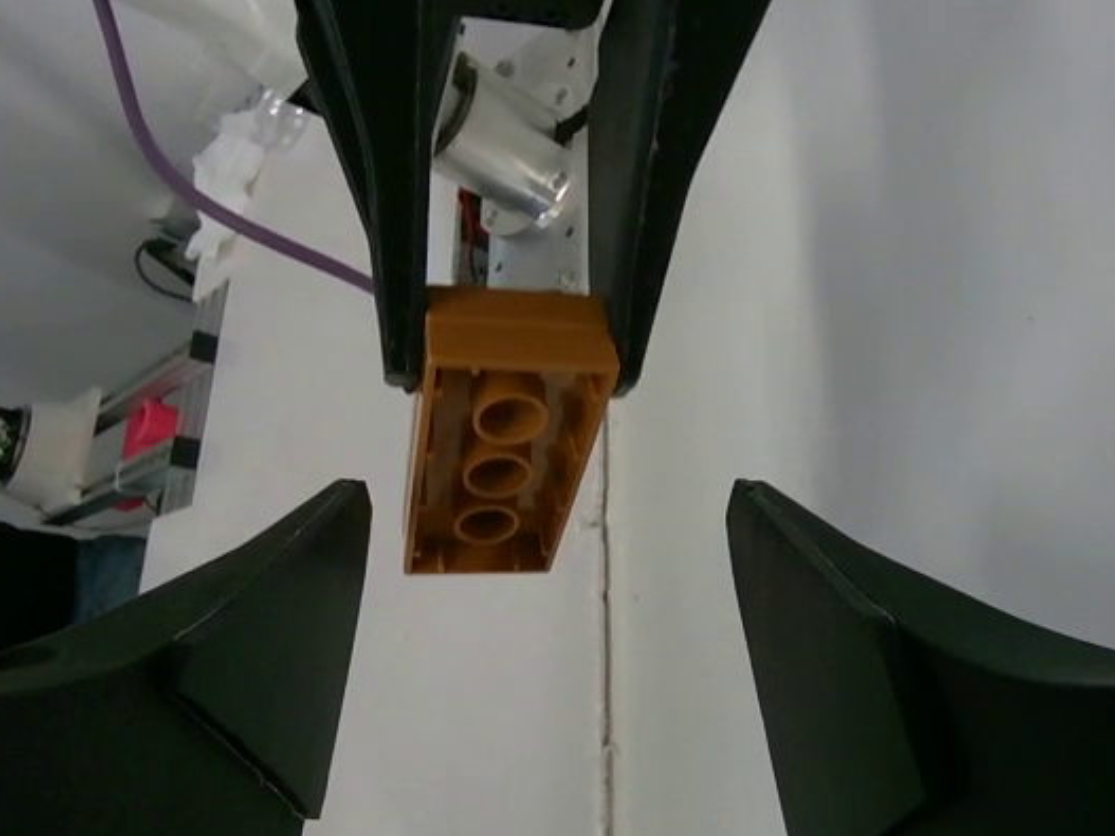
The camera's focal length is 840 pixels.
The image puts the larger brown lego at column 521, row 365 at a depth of 135 millimeters.
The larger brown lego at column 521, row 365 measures 32 millimeters across.
